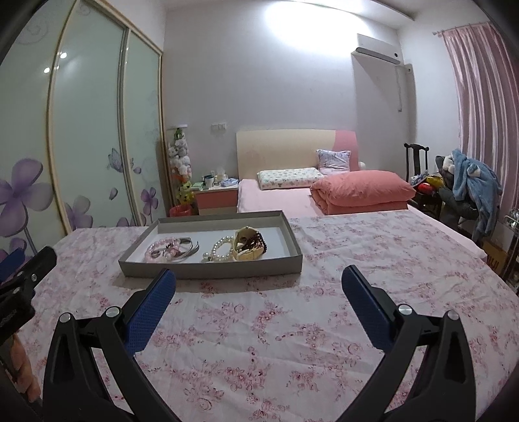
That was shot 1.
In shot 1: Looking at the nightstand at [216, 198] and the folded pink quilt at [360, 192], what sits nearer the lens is the folded pink quilt.
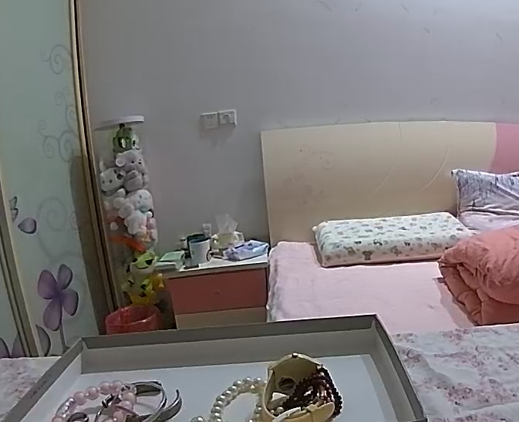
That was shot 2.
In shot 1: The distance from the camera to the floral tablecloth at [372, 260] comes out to 12.4 in.
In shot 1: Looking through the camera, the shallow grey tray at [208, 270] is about 11.5 in away.
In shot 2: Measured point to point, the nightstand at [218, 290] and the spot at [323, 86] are 43.2 in apart.
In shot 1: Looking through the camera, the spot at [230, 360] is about 6.6 in away.
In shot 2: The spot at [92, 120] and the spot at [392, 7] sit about 63.0 in from each other.
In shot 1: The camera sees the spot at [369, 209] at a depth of 45.9 in.
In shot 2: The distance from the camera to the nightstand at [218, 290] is 80.5 in.
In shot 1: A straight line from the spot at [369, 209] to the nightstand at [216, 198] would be 57.2 in long.
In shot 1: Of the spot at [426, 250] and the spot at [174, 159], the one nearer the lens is the spot at [426, 250].
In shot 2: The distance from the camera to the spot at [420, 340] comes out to 18.4 in.
